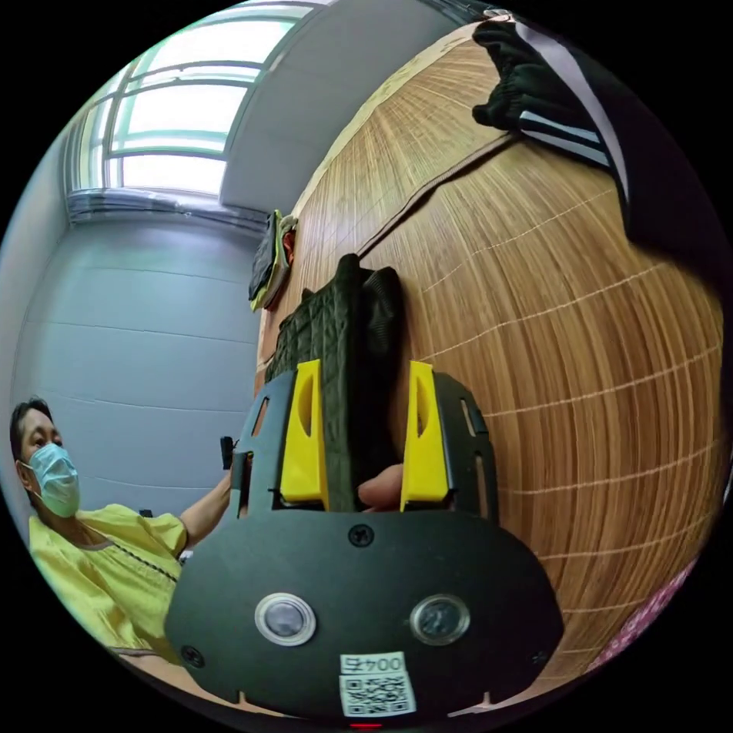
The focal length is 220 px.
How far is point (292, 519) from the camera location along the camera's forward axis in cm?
4.6

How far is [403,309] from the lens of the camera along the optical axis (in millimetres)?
218

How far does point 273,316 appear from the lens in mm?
647

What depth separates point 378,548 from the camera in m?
0.040

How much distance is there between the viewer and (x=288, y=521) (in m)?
0.045
